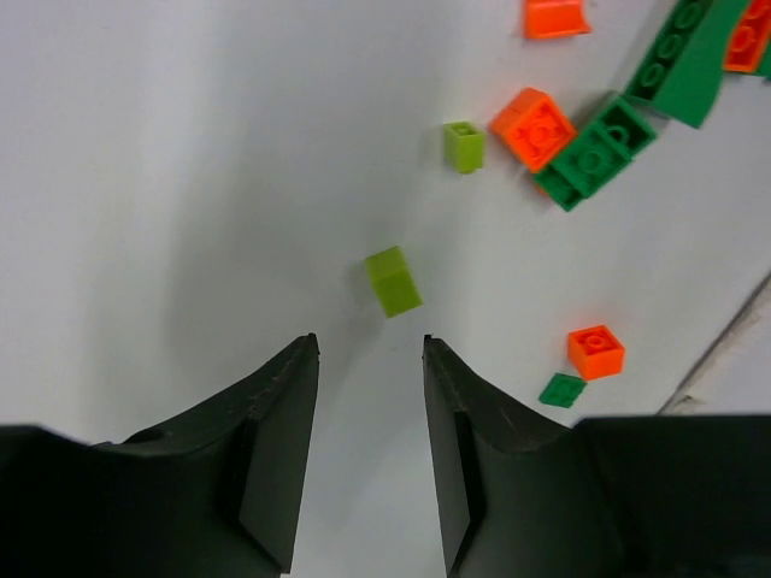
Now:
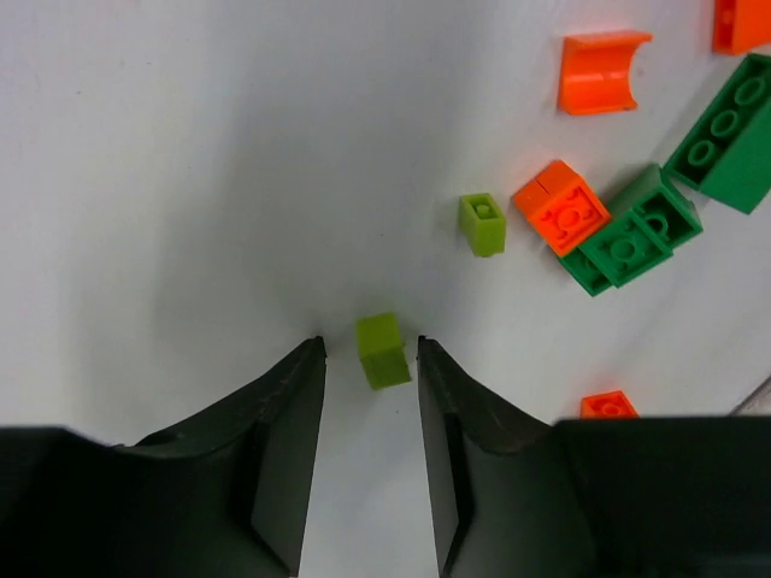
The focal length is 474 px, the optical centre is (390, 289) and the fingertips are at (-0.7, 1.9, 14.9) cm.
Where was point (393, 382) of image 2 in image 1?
[403, 309]
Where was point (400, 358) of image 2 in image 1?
[408, 283]
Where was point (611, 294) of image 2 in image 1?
[583, 209]
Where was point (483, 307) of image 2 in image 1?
[472, 233]
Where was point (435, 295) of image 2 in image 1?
[428, 220]
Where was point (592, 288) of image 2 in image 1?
[566, 204]
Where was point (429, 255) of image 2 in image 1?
[419, 181]
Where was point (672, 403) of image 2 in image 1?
[654, 337]
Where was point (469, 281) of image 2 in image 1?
[457, 205]
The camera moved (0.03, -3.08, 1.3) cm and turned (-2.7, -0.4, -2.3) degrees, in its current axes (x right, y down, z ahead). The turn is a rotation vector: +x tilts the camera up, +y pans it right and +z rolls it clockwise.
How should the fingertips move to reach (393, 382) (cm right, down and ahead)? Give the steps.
Match in image 1: (403, 309)
Lens distortion: small
Without the rotation = (403, 309) rotated by (2.7, 0.4, 2.3) degrees = (406, 287)
Disparity in y = 287 - 382 = -95 px
Pixels from centre = 287 - 289 = -2 px
Depth = (focal length * move down - pixels from centre * move ahead) / disparity = (474 * (-3.08) - (-2) * 1.3) / (-95) = (-1459.92 - (-2.6)) / (-95) = -1457.32 / (-95) = 15.3 cm
Right of the camera = (x - centre x) * depth / focal length = (393 - 390) * 15.3 / 474 = 0.1 cm
Down from the camera = (y - centre y) * depth / focal length = (382 - 289) * 15.3 / 474 = 3.0 cm
From the fingertips = (right, down, depth) - fingertips = (0.1, 3.0, 15.3) - (-0.7, 1.9, 14.9) = (0.8, 1.1, 0.4) cm
Between the fingers? maybe
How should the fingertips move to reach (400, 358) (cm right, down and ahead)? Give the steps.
Match in image 1: (408, 283)
Lens distortion: small
Without the rotation = (408, 283) rotated by (2.7, 0.4, 2.3) degrees = (412, 261)
Disparity in y = 261 - 358 = -97 px
Pixels from centre = 261 - 289 = -28 px
Depth = (focal length * move down - pixels from centre * move ahead) / disparity = (474 * (-3.08) - (-28) * 1.3) / (-97) = (-1459.92 - (-36.4)) / (-97) = -1423.52 / (-97) = 14.7 cm
Right of the camera = (x - centre x) * depth / focal length = (400 - 390) * 14.7 / 474 = 0.3 cm
Down from the camera = (y - centre y) * depth / focal length = (358 - 289) * 14.7 / 474 = 2.1 cm
From the fingertips = (right, down, depth) - fingertips = (0.3, 2.1, 14.7) - (-0.7, 1.9, 14.9) = (1.0, 0.2, -0.2) cm
Between the fingers? yes
